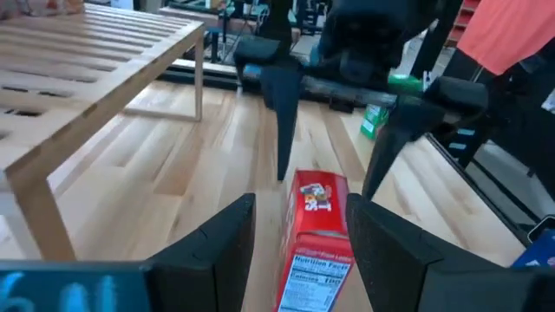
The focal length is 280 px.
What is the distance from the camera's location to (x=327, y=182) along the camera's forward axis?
8.10 inches

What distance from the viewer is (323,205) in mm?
183

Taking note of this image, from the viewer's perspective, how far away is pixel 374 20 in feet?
0.56

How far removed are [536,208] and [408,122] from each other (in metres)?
2.27

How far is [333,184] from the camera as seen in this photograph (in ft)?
0.67

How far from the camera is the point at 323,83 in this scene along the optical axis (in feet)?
0.70

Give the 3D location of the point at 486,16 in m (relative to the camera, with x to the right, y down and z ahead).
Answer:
(1.848, -1.261, 2.474)

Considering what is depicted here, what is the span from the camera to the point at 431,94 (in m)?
0.19

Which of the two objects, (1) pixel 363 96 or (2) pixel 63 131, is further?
(1) pixel 363 96

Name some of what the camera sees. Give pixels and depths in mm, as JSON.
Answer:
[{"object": "salmon-coloured cloth", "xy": [512, 35], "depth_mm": 2234}]

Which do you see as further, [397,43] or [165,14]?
[165,14]

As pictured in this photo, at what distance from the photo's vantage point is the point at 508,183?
2.00m

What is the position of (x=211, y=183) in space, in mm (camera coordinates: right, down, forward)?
(-91, 33, 375)

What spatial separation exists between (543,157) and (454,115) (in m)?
2.64

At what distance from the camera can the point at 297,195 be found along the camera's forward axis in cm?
19.3

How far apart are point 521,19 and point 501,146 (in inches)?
40.28

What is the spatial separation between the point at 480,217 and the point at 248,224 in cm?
43.6

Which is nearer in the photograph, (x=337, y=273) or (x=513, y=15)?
(x=337, y=273)
